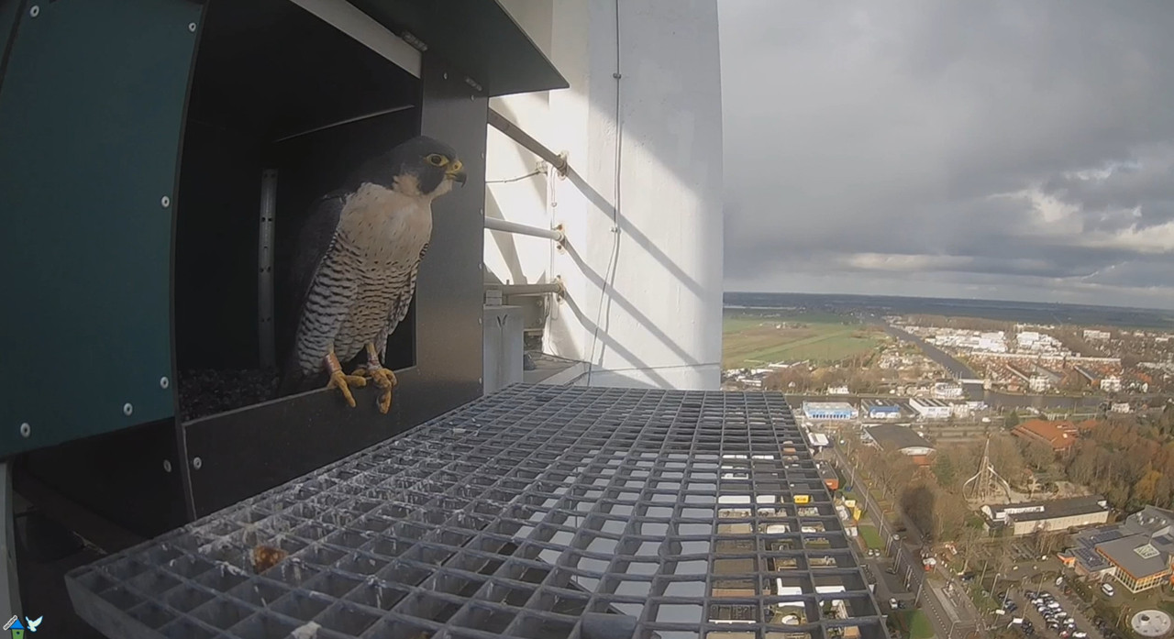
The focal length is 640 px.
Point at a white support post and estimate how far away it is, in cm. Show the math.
Location: (267, 268)
Edges: (264, 366), (267, 169)
Apparent size = sqrt((267 - 264)^2 + (366 - 169)^2) = 197 px
True size ≈ 36.0 cm
Distance from the camera = focal length * true size / apparent size = 640 * 36.0 / 197 = 117.0 cm
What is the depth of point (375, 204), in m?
0.955
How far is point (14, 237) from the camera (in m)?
0.570
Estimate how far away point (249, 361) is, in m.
1.169
